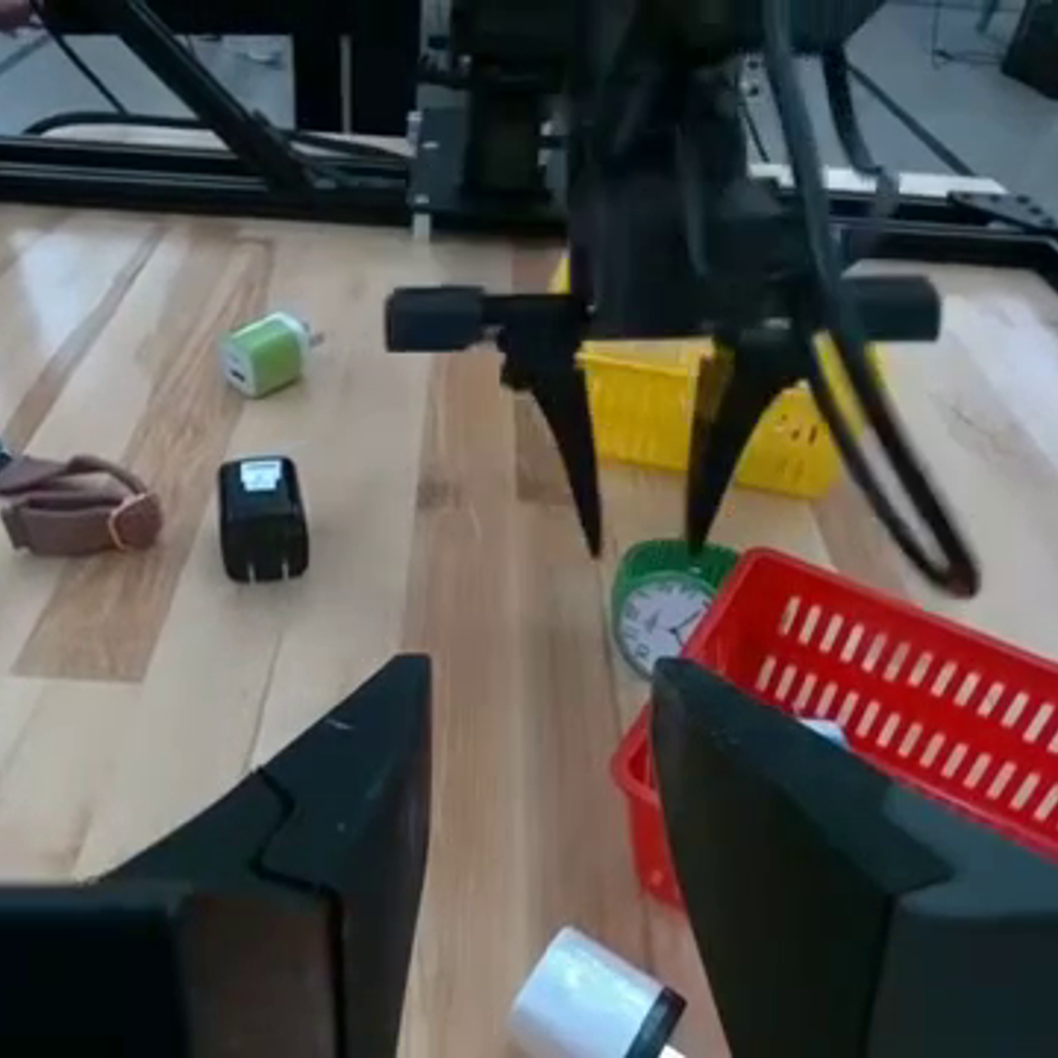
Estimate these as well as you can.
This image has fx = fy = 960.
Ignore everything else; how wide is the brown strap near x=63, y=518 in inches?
2.2 in

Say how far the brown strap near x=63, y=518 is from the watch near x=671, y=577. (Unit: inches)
9.0 in

